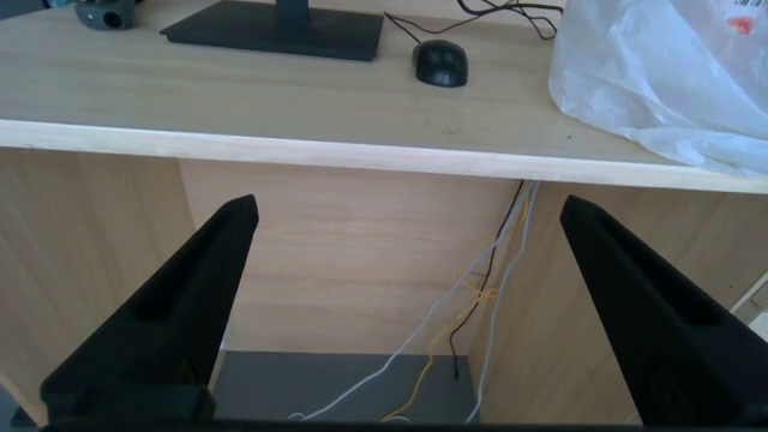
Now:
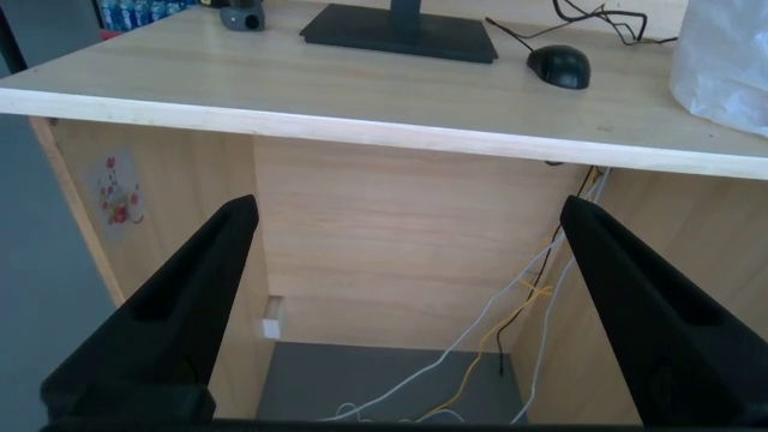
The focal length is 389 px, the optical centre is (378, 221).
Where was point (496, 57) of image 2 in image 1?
[376, 54]
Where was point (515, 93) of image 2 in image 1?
[370, 93]
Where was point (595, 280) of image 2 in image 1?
on the gripper
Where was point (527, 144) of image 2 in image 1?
[352, 150]
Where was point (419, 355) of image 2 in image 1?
[369, 360]
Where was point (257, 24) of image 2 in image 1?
[120, 22]
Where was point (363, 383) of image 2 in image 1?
[313, 390]
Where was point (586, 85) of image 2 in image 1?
[463, 83]
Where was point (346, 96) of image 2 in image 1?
[168, 101]
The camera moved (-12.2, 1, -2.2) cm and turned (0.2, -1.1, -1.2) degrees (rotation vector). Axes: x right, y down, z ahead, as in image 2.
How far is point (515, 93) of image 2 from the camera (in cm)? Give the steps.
Match in image 1: (370, 93)
Lens distortion: small
Corrected for the turn = (370, 93) rotated by (-0.2, 1.1, 1.2) degrees = (380, 94)
Shift in x = 380 − 515 = -135 px
Pixels from centre = 380 − 378 = 2 px
Depth = (focal length × move right − pixels from centre × move ahead) / shift = (389 × (-12.2) − 2 × (-2.2)) / (-135) = (-4745.8 − (-4.4)) / (-135) = -4741.4 / (-135) = 35.1 cm
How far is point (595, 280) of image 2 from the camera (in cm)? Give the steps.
Match in image 1: it moves with the camera, so can't triangulate
Estimated depth ≈ 11.4 cm
